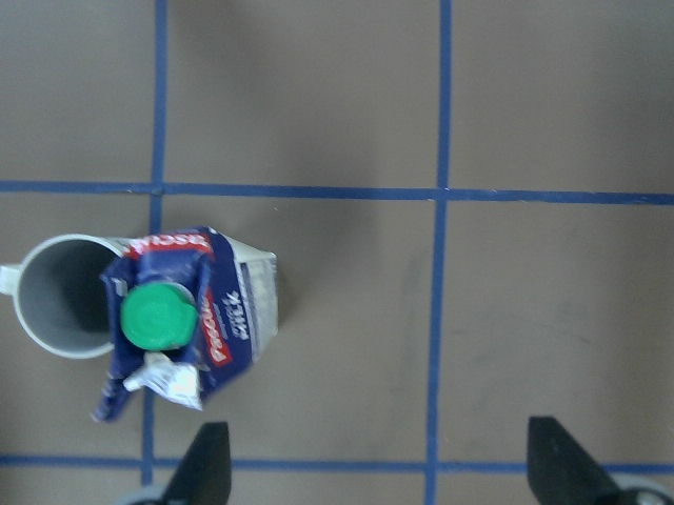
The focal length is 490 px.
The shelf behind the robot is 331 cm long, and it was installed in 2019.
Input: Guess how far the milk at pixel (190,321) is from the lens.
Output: 223 millimetres
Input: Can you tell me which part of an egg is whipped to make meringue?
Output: the egg white
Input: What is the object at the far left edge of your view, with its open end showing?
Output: a white mug
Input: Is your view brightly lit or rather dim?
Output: rather dim
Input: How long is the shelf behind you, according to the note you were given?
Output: The shelf behind me is 331 cm long.
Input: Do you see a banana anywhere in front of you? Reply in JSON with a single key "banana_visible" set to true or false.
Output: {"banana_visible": false}
